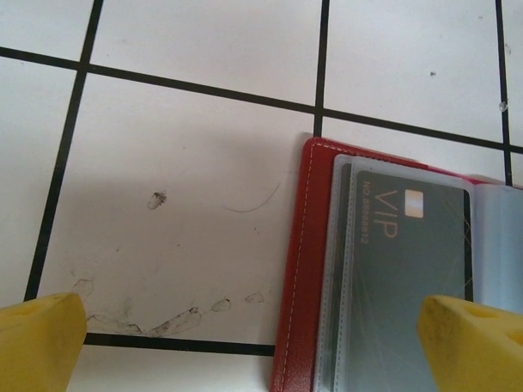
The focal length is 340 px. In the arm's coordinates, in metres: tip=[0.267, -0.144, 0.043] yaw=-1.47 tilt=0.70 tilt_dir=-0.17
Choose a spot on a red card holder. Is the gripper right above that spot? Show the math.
Red card holder: at (298, 322)
Going straight down, the gripper lands at: (229, 297)
Offset right in the image: about 0.025 m
Offset up in the image: about -0.010 m
Image right, in the arm's axes = (cos(yaw), sin(yaw)) = (cos(-1.47), sin(-1.47)) = (0.101, -0.995)
Image up, in the arm's axes = (-sin(yaw), cos(yaw)) = (0.995, 0.101)
Move = offset right * image right + offset up * image up = 0.025 * (0.101, -0.995) + (-0.010) * (0.995, 0.101) = (-0.007, -0.026) m
New position = tip + move = (0.267, -0.144) + (-0.007, -0.026) = (0.260, -0.170) m
Distance to move = sqrt((-0.007)^2 + (-0.026)^2) = 0.027 m
Lined up (within 0.02 m)? 0.027 >= 0.02, so no
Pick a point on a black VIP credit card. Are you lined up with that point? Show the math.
Black VIP credit card: at (413, 235)
Going straight down, the gripper lands at: (229, 297)
Offset right in the image: about 0.073 m
Offset up in the image: about 0.024 m
Image right, in the arm's axes = (cos(yaw), sin(yaw)) = (cos(-1.47), sin(-1.47)) = (0.101, -0.995)
Image up, in the arm's axes = (-sin(yaw), cos(yaw)) = (0.995, 0.101)
Move = offset right * image right + offset up * image up = 0.073 * (0.101, -0.995) + 0.024 * (0.995, 0.101) = (0.031, -0.070) m
New position = tip + move = (0.267, -0.144) + (0.031, -0.070) = (0.298, -0.214) m
Distance to move = sqrt(0.031^2 + (-0.070)^2) = 0.077 m
Lined up (within 0.02 m)? 0.077 >= 0.02, so no
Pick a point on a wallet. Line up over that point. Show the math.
Wallet: at (392, 230)
Going straight down, the gripper lands at: (229, 297)
Offset right in the image: about 0.063 m
Offset up in the image: about 0.025 m
Image right, in the arm's axes = (cos(yaw), sin(yaw)) = (cos(-1.47), sin(-1.47)) = (0.101, -0.995)
Image up, in the arm's axes = (-sin(yaw), cos(yaw)) = (0.995, 0.101)
Move = offset right * image right + offset up * image up = 0.063 * (0.101, -0.995) + 0.025 * (0.995, 0.101) = (0.031, -0.060) m
New position = tip + move = (0.267, -0.144) + (0.031, -0.060) = (0.298, -0.204) m
Distance to move = sqrt(0.031^2 + (-0.060)^2) = 0.068 m
Lined up before moving (within 0.02 m)? 0.068 >= 0.02, so no
